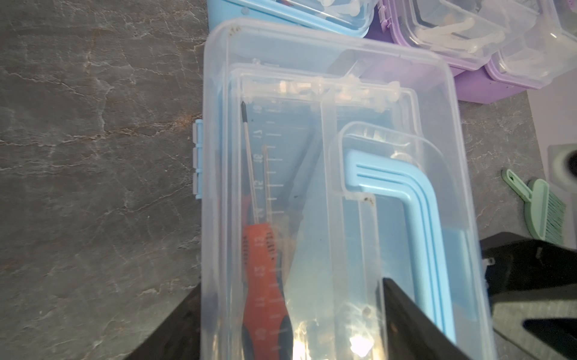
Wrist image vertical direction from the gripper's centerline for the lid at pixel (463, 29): Up.
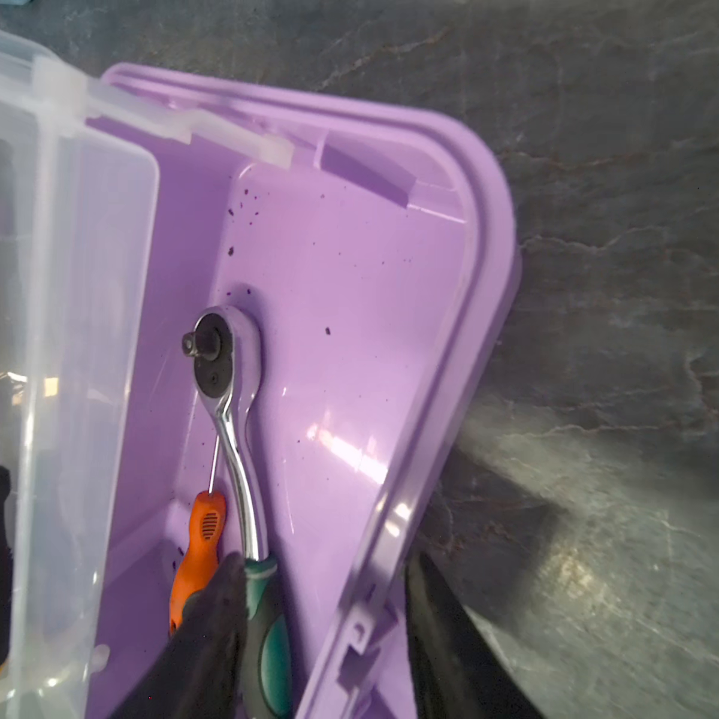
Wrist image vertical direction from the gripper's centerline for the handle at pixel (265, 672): Down.
